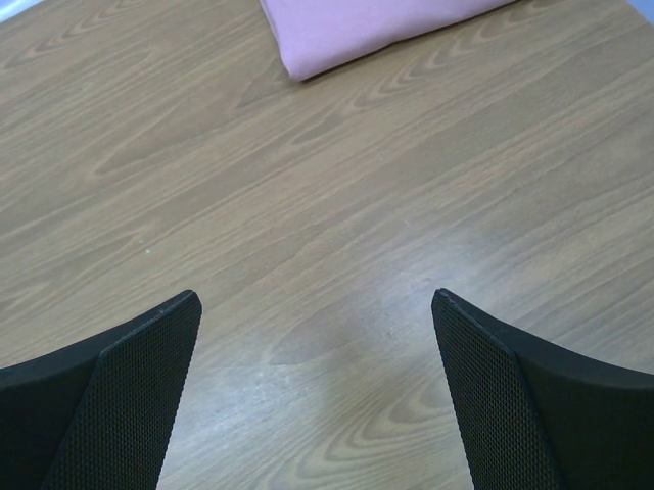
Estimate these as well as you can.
<question>Compute the distance from the fingertips to the fabric at pixel x=321, y=35.</question>
<answer>~246 mm</answer>
